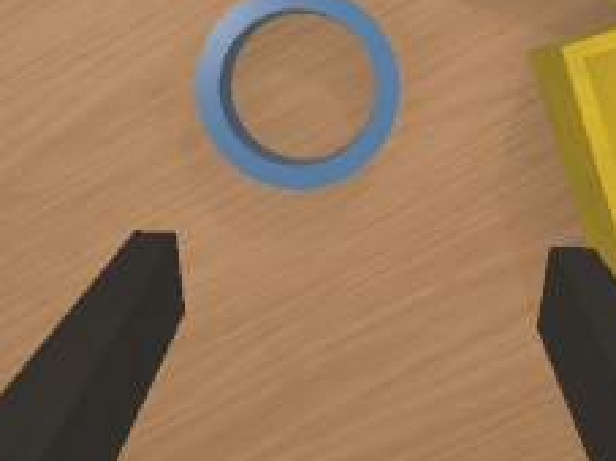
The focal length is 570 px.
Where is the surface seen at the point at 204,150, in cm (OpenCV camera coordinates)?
(-5.4, -4.5, 30.3)

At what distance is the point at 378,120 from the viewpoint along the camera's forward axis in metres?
0.263

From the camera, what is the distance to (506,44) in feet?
0.879

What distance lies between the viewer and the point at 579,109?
0.740 feet

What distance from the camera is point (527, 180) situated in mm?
287

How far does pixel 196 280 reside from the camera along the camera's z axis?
0.324m

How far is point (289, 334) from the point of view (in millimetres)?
327

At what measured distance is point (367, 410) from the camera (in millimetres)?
334

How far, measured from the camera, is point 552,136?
0.914ft

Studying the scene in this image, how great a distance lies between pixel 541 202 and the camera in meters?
0.289
